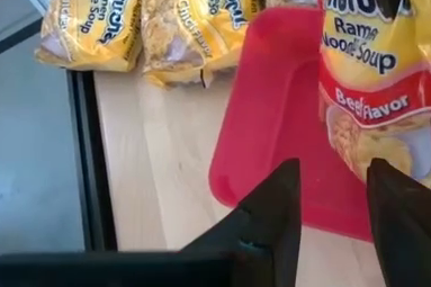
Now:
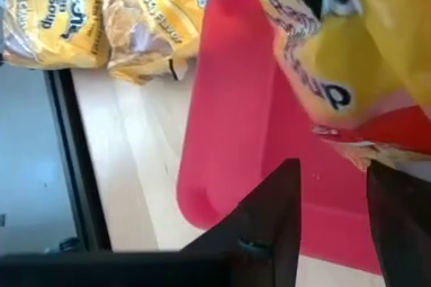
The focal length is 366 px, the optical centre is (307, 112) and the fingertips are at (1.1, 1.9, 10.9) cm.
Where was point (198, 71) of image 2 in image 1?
[236, 78]
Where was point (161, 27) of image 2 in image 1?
[197, 42]
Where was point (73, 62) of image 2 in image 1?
[105, 65]
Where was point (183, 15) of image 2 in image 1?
[217, 34]
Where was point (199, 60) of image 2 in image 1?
[238, 69]
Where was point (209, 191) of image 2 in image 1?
[233, 181]
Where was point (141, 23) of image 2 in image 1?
[178, 36]
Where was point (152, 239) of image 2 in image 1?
[160, 234]
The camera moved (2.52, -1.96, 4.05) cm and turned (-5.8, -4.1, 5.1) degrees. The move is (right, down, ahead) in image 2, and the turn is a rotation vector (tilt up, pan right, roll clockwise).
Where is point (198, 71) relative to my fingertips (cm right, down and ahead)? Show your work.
In image 1: (236, 78)
Lens distortion: small
With the camera's turn undone = (236, 78) rotated by (5.8, 4.1, -5.1) degrees = (258, 46)
Shift in x = 258 − 198 = 60 px
Pixels from centre = 258 − 307 = -49 px
Depth = (focal length × move right − pixels from centre × move ahead) / shift = (366 × 2.52 − (-49) × 4.05) / 60 = (922.32 − (-198.45)) / 60 = 1120.77 / 60 = 18.7 cm
Right of the camera = (x − centre x) × depth / focal length = (198 − 307) × 18.7 / 366 = -5.6 cm
Down from the camera = (y − centre y) × depth / focal length = (71 − 112) × 18.7 / 366 = -2.1 cm
From the fingertips = (right, down, depth) − fingertips = (-5.6, -2.1, 18.7) − (1.1, 1.9, 10.9) = (-6.7, -4.0, 7.8) cm
Would closing now pinch that exact spot? no
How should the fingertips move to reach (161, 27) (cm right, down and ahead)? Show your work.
In image 1: (197, 42)
Lens distortion: small
With the camera's turn undone = (197, 42) rotated by (5.8, 4.1, -5.1) degrees = (215, 14)
Shift in x = 215 − 161 = 54 px
Pixels from centre = 215 − 307 = -92 px
Depth = (focal length × move right − pixels from centre × move ahead) / shift = (366 × 2.52 − (-92) × 4.05) / 54 = (922.32 − (-372.6)) / 54 = 1294.92 / 54 = 24.0 cm
Right of the camera = (x − centre x) × depth / focal length = (161 − 307) × 24.0 / 366 = -9.6 cm
Down from the camera = (y − centre y) × depth / focal length = (27 − 112) × 24.0 / 366 = -5.6 cm
From the fingertips = (right, down, depth) − fingertips = (-9.6, -5.6, 24.0) − (1.1, 1.9, 10.9) = (-10.7, -7.5, 13.1) cm
Would closing now pinch that exact spot? no
